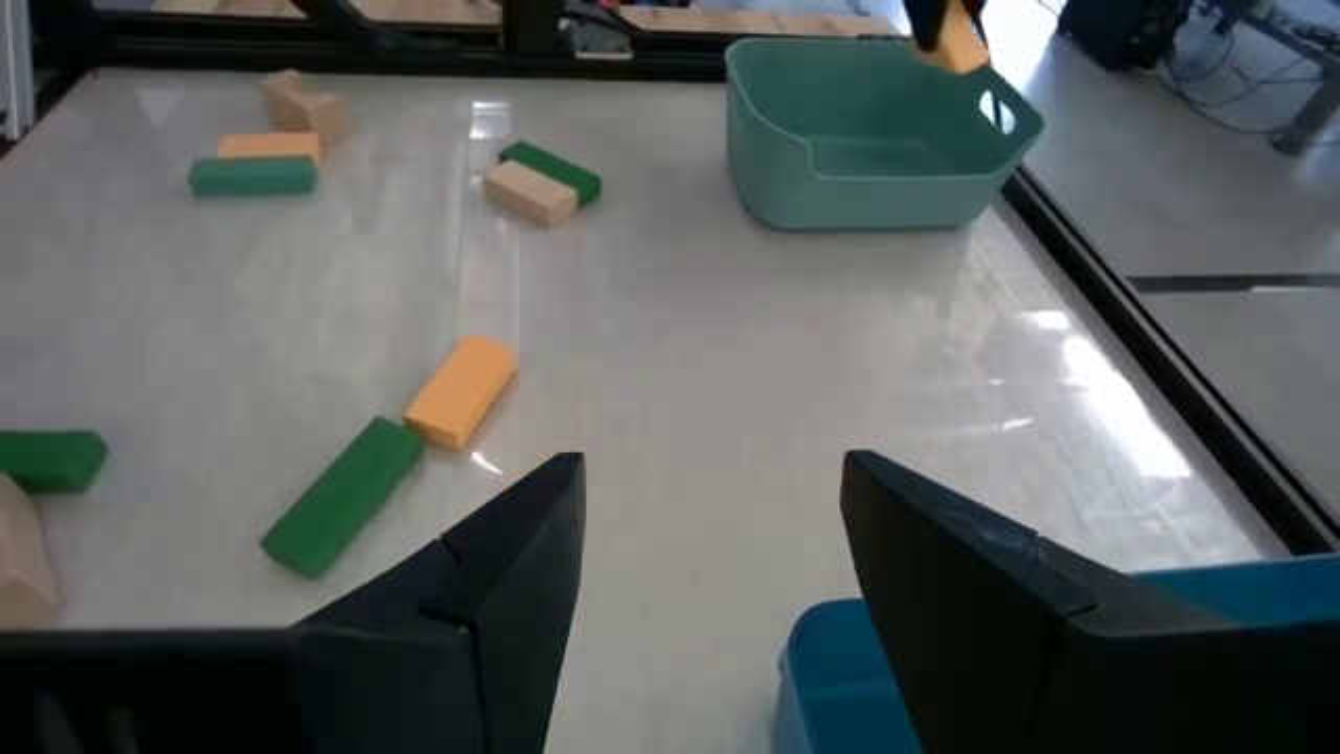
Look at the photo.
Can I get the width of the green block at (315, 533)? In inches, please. ~1.1 inches
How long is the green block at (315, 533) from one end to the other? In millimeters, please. ~75 millimeters
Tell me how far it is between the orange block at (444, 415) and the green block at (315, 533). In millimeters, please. ~75 millimeters
